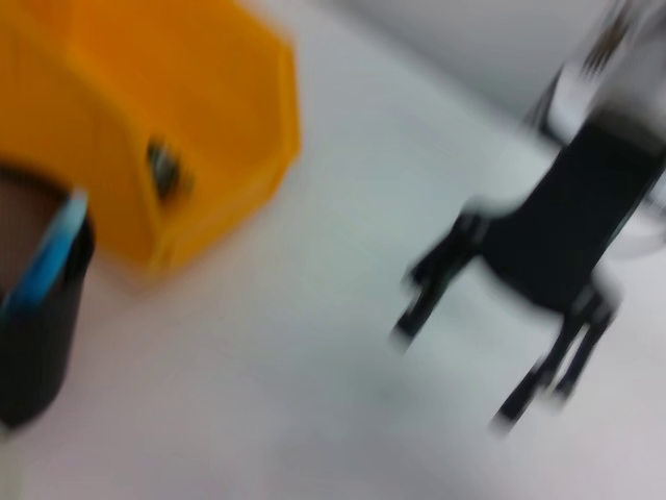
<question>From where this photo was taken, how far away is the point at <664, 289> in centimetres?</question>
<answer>About 66.3cm.</answer>
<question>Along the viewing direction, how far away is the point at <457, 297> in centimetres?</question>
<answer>About 52.9cm.</answer>
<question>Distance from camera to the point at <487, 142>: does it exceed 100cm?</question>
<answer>No.</answer>
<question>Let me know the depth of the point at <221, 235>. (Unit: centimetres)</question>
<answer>About 42.6cm.</answer>
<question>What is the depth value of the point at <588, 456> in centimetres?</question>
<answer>About 47.6cm.</answer>
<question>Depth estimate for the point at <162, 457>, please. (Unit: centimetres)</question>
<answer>About 35.2cm.</answer>
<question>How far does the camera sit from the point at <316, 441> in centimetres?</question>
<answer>About 39.5cm.</answer>
